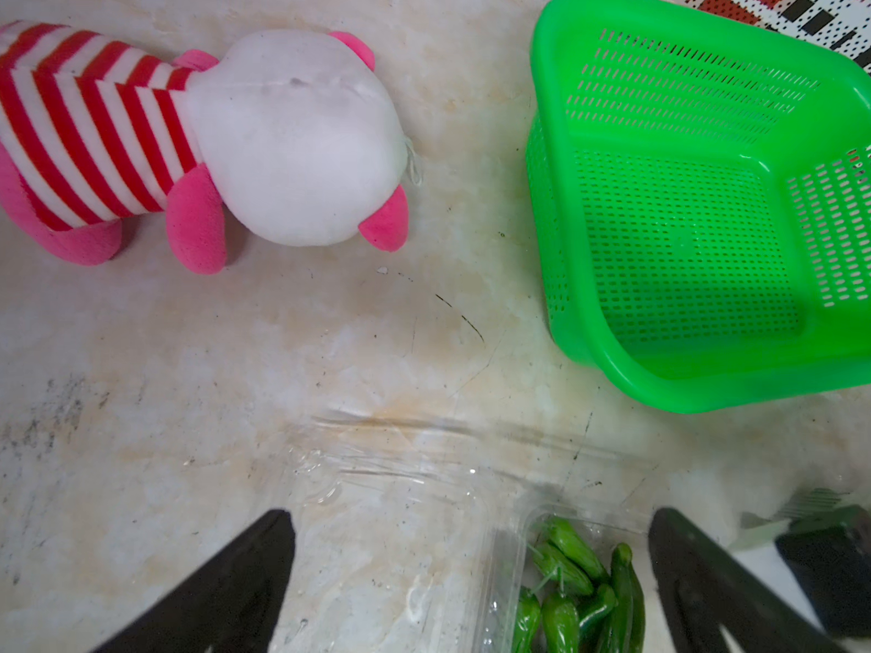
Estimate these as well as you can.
Up/down to aim the fingers at the striped plush toy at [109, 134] (camera frame) = up
the striped plush toy L/R of the gripper = left
the green basket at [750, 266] horizontal offset from tool tip (m) = 0.285 right
remaining gripper advance to the green basket (m) = 0.294
